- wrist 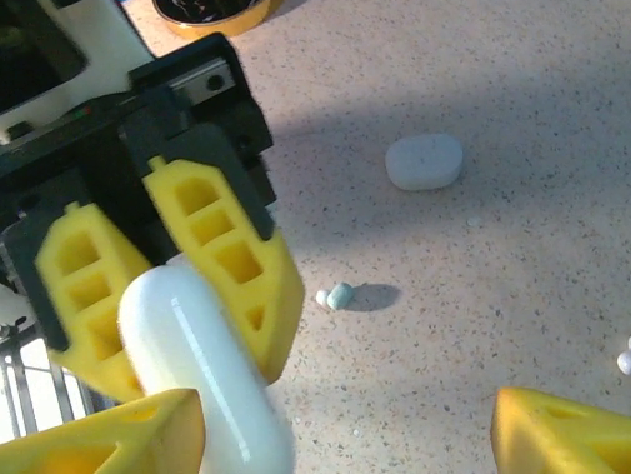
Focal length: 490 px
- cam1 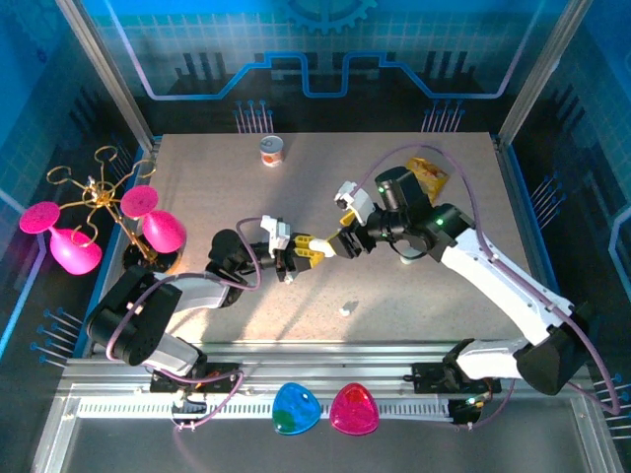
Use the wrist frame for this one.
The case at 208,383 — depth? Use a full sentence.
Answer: The case at 208,383 lies at roughly 4.1 in from the camera.
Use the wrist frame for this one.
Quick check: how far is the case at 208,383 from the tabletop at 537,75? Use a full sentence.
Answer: A string stretched from the case at 208,383 to the tabletop at 537,75 would measure 16.1 in.
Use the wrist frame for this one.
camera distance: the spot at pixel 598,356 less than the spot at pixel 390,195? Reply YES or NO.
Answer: YES.
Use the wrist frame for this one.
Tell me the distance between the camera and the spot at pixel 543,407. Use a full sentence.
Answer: The estimated depth of the spot at pixel 543,407 from the camera is 3.1 in.
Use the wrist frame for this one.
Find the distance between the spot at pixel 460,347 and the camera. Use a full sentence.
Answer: The distance from the camera to the spot at pixel 460,347 is 13.1 in.
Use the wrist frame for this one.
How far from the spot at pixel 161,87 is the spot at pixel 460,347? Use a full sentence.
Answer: The distance of the spot at pixel 460,347 from the spot at pixel 161,87 is about 10.4 in.
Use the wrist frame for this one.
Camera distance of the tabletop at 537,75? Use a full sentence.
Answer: The depth of the tabletop at 537,75 is 16.0 in.
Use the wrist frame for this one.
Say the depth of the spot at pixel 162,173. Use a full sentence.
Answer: From where the picture was taken, the spot at pixel 162,173 is about 5.4 in away.
